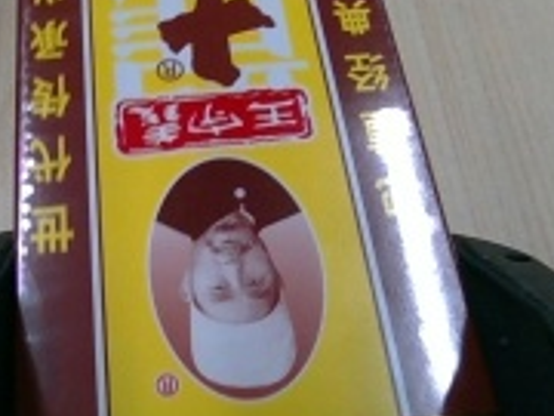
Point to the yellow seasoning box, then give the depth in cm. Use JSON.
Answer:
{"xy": [238, 167], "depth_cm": 8.5}

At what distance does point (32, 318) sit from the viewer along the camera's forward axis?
0.07m

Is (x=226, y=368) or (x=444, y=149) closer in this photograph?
(x=226, y=368)

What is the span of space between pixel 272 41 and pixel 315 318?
0.127ft

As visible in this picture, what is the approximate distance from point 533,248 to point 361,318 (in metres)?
0.05

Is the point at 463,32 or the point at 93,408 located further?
the point at 463,32

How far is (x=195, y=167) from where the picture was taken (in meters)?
0.08

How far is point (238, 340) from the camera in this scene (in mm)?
76

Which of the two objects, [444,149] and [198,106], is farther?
[444,149]

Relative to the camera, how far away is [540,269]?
0.278ft

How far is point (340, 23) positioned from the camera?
0.10m

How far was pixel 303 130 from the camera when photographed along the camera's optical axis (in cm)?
8.8

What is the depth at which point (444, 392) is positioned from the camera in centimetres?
7.8

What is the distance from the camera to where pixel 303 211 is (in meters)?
0.08

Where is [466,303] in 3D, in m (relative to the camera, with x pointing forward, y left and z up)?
(0.082, -0.022, -0.011)

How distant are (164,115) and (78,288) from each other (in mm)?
25

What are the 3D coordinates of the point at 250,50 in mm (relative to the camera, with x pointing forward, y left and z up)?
(92, 4, 21)

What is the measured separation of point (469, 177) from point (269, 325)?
6.1cm
